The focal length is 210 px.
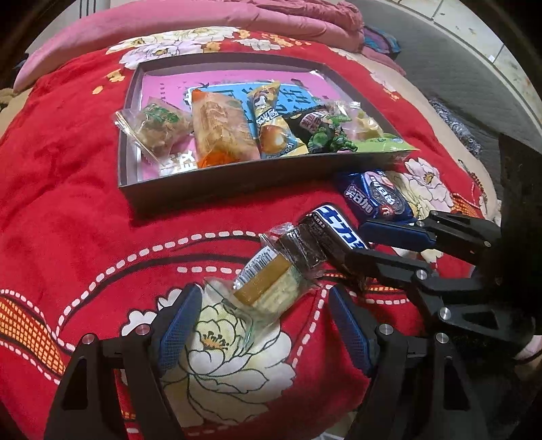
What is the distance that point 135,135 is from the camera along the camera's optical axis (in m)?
0.122

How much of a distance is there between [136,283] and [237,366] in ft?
0.249

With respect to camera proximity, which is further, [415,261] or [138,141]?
[138,141]

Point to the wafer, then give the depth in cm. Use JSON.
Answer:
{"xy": [268, 284], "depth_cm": 10.6}

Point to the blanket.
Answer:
[68, 220]

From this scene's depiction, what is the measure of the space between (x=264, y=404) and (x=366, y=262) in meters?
0.105

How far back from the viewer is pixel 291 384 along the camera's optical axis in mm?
99

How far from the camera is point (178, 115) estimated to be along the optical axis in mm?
140

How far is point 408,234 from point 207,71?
311mm

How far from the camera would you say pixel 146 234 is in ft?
0.389

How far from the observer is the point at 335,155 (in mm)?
154

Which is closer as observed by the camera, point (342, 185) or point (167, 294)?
point (167, 294)

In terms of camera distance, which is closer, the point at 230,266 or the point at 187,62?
the point at 230,266

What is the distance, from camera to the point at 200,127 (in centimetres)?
14.5

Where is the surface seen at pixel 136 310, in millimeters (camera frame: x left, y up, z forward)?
(75, -45, 96)

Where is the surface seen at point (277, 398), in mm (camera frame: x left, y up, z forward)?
(-6, -97, 93)

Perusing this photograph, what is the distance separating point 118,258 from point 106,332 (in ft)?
0.154

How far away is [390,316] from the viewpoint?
135 millimetres

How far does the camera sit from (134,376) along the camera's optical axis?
4.5 cm
